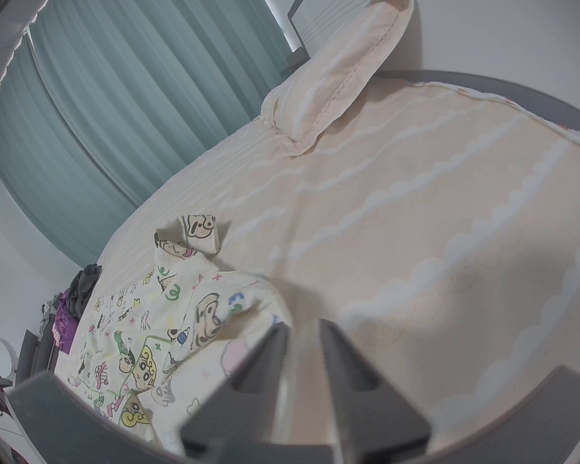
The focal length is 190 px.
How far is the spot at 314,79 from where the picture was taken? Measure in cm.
29.2 centimetres from the camera.
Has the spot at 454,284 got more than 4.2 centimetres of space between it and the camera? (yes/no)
yes
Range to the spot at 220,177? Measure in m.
Approximately 0.442 metres.
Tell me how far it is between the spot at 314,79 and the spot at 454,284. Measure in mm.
approx 390 millimetres
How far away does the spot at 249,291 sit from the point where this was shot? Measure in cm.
Approximately 11.2 centimetres.
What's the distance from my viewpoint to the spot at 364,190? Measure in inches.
The depth is 6.9 inches.
